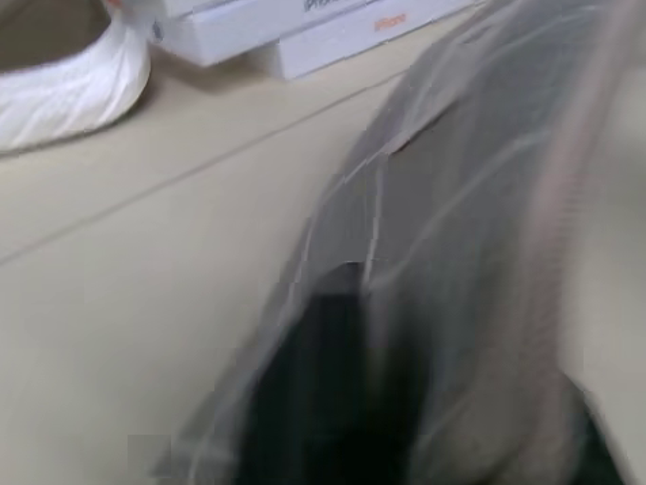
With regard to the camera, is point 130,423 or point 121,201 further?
point 121,201

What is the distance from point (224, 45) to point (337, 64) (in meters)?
0.079

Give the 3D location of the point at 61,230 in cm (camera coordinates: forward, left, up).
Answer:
(23.5, 11.3, 0.5)

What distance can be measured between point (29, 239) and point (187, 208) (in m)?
0.068

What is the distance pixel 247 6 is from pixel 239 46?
2.2 cm

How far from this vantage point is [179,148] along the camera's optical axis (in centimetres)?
28.0

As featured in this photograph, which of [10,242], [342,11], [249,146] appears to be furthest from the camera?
[342,11]

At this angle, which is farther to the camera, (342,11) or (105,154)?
(342,11)

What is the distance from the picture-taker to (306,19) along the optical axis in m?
0.323

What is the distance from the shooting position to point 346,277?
0.263ft

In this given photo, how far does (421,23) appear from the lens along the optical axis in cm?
37.2

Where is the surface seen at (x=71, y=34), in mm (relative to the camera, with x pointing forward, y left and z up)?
(285, 132, 109)

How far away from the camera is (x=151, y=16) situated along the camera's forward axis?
29.9 cm

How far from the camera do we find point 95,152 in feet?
0.944

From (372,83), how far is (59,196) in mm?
179

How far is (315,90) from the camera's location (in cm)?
31.6

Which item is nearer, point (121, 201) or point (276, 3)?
point (121, 201)

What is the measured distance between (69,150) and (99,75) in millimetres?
43

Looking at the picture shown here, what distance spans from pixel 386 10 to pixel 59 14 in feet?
0.646

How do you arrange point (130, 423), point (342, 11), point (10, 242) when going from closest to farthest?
point (130, 423)
point (10, 242)
point (342, 11)

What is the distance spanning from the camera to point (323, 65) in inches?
13.40

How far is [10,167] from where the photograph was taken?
0.285 meters

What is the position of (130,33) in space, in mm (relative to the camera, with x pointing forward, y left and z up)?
(311, 110, 121)
